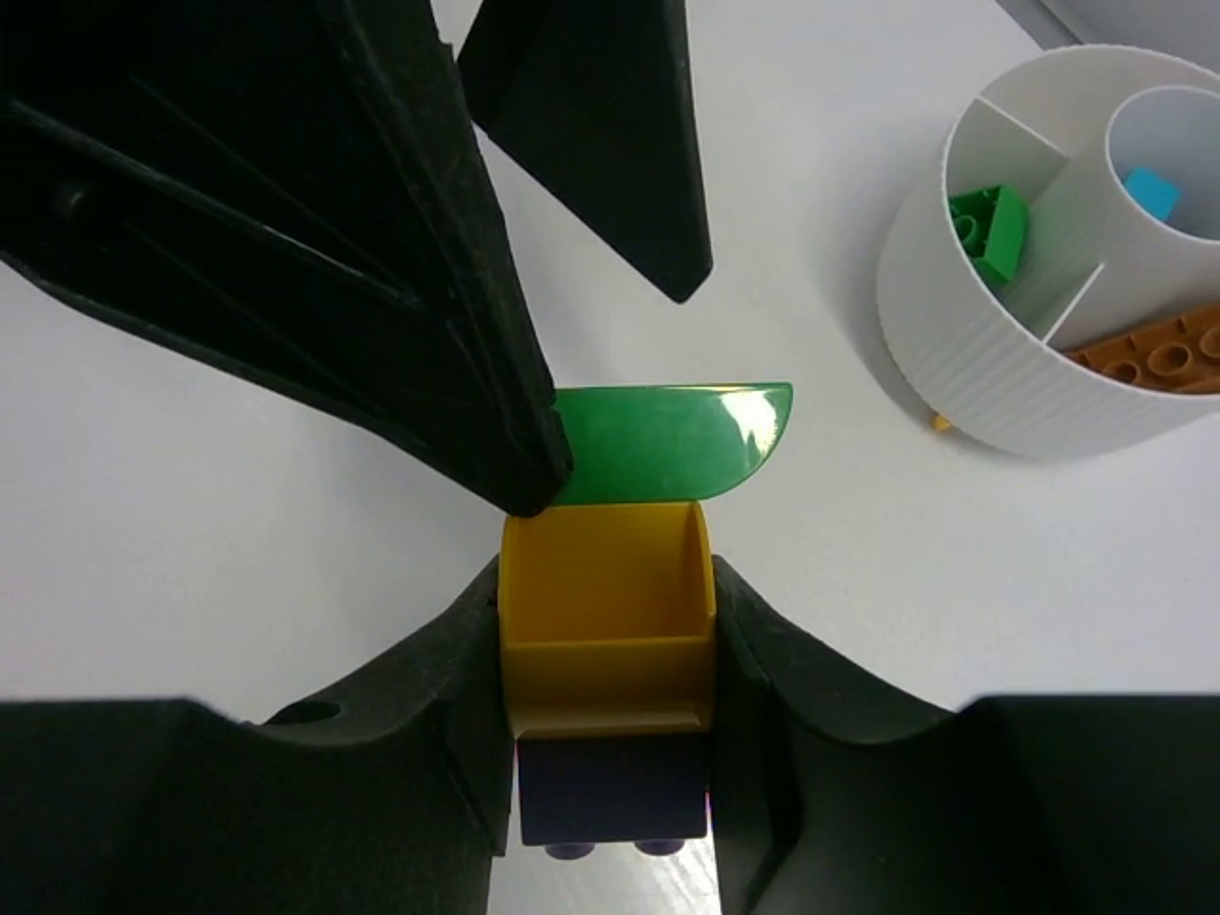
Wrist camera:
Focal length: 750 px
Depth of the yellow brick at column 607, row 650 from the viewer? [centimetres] Approximately 11.0 cm
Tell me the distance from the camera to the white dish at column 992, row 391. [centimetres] Approximately 28.0 cm
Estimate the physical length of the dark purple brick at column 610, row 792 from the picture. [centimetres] Approximately 3.0 cm
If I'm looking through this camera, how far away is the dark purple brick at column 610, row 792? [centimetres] Approximately 12.2 cm
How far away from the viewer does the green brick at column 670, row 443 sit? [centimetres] Approximately 12.3 cm
